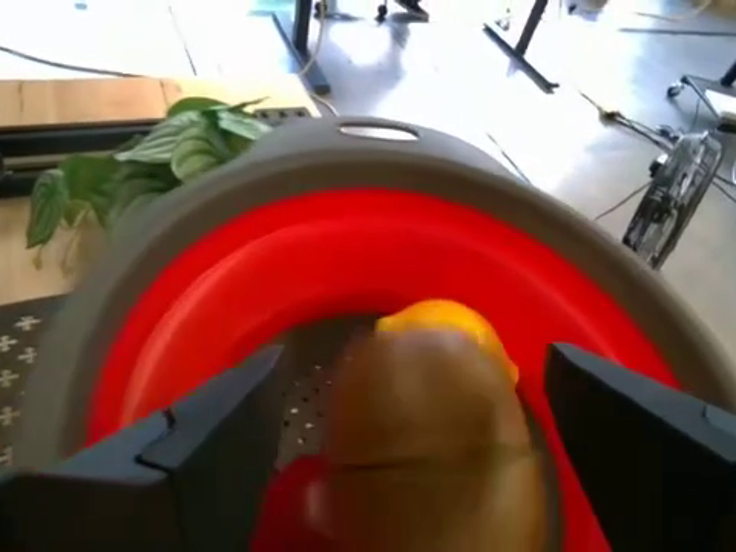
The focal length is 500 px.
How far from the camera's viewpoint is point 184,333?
0.523 feet

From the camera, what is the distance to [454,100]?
246.0 centimetres

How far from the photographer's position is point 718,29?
162.27 inches

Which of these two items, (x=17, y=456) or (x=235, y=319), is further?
(x=235, y=319)

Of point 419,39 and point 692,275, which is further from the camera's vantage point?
point 419,39

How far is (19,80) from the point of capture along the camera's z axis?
20.60 inches

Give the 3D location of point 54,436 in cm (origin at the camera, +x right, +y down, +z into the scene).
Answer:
(-6.5, 3.3, 10.4)

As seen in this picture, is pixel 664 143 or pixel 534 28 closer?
pixel 664 143

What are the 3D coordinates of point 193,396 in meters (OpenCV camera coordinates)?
(-0.027, 0.019, 0.079)

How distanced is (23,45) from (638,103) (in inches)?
121.67

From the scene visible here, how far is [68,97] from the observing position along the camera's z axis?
20.38 inches

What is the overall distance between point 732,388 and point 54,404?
18.3cm

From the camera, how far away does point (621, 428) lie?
0.078 meters

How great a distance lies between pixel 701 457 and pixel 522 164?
2294mm

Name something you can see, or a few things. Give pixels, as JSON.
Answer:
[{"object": "yellow-orange fruit", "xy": [445, 325]}]

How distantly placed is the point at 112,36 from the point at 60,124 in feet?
7.011

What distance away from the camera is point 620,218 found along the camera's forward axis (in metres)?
2.069

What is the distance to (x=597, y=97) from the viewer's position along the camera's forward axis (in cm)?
281.4
